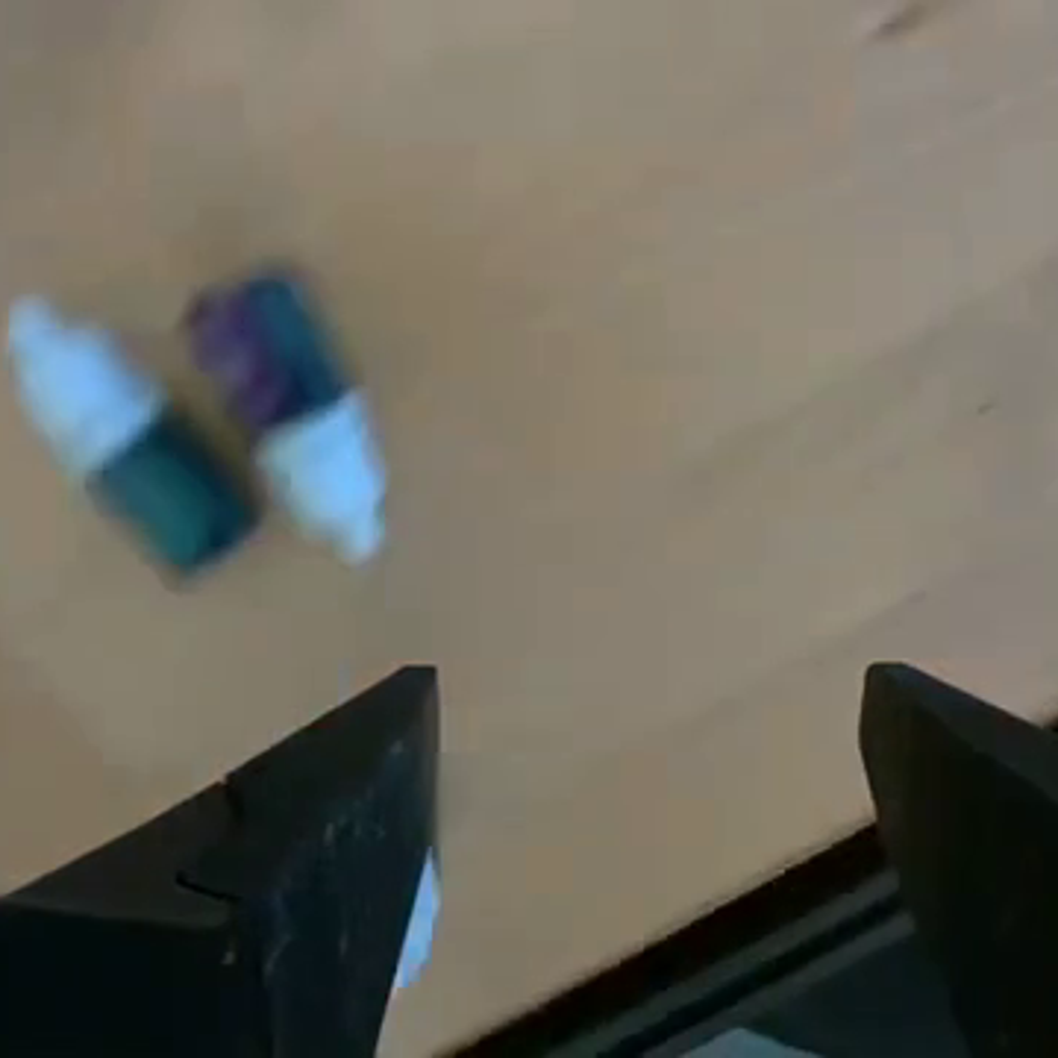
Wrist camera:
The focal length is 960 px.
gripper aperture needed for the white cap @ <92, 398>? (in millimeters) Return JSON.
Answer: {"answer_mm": 20}
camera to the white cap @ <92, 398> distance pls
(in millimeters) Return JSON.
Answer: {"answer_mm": 160}
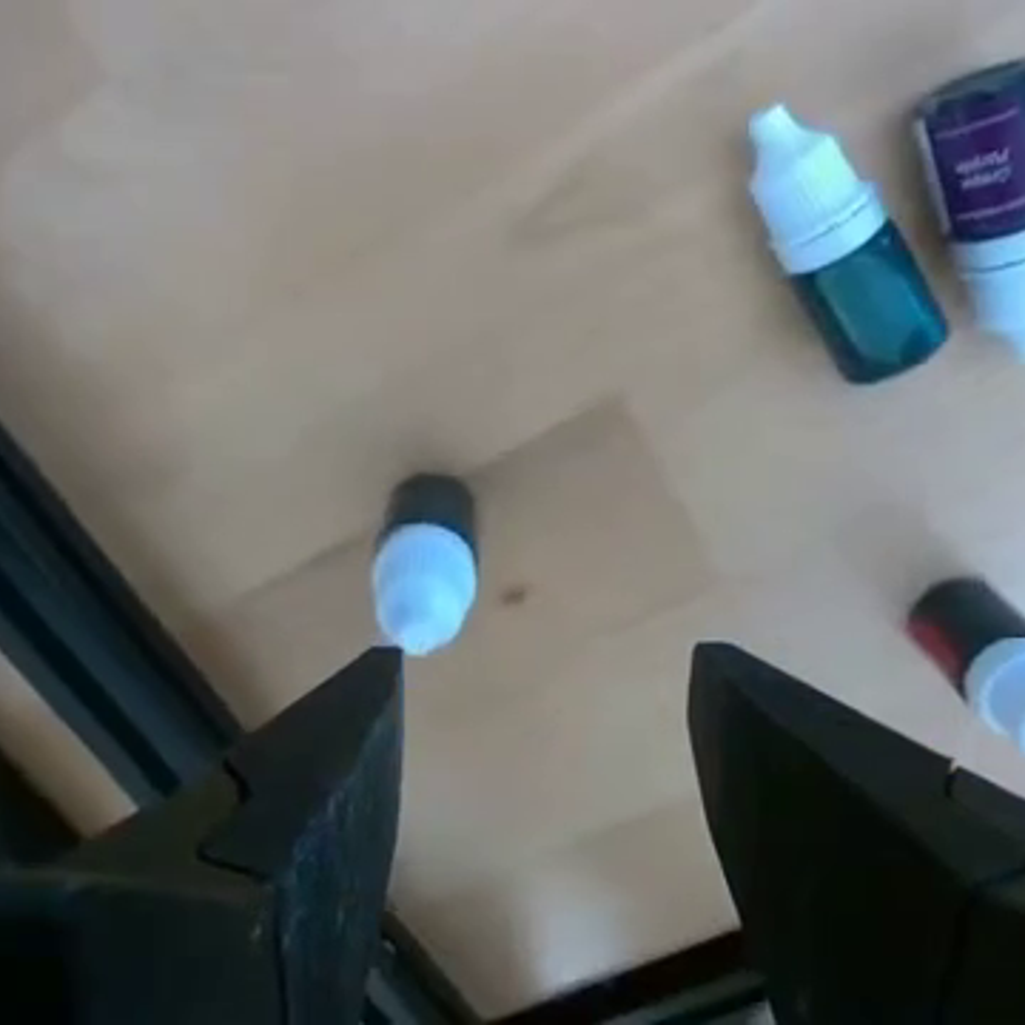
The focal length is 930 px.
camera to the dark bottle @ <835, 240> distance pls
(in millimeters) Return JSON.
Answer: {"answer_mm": 162}
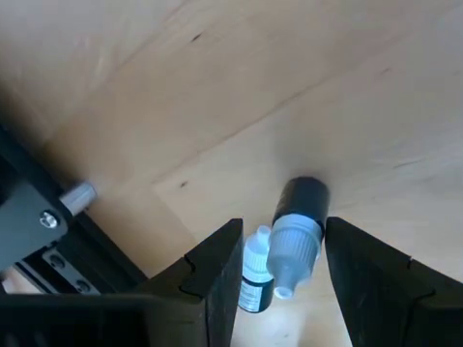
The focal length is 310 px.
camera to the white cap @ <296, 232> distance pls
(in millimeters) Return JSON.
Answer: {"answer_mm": 105}
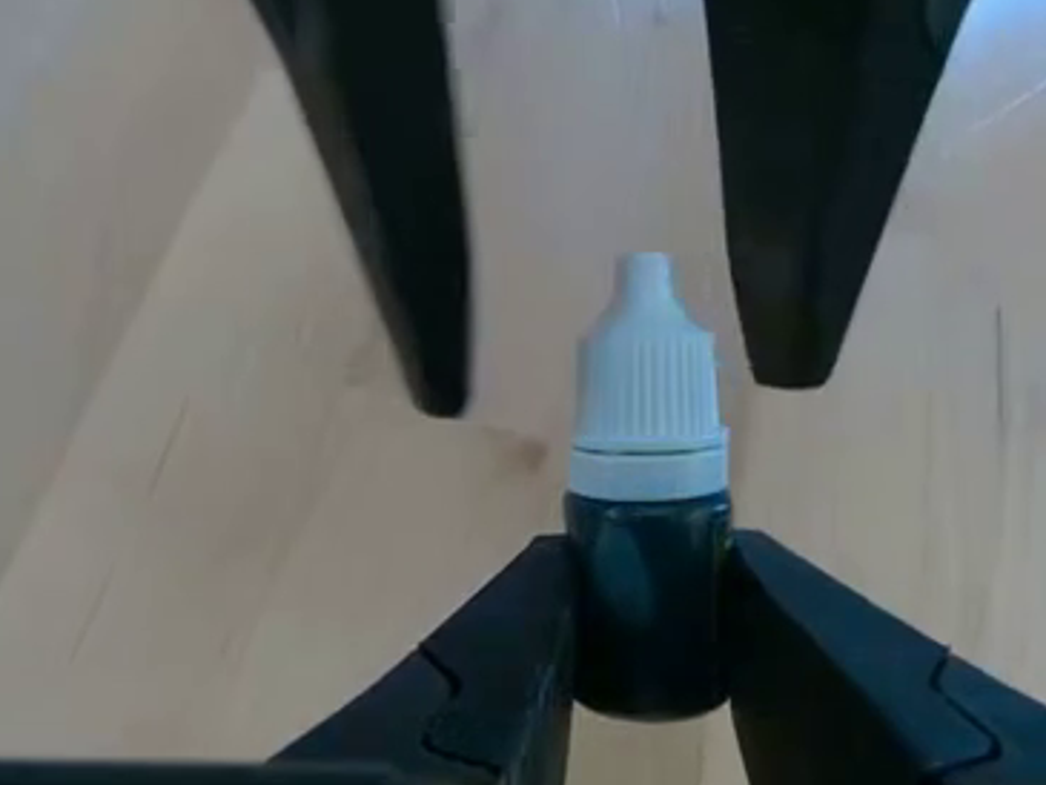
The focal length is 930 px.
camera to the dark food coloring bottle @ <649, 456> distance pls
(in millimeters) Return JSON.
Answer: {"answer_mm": 96}
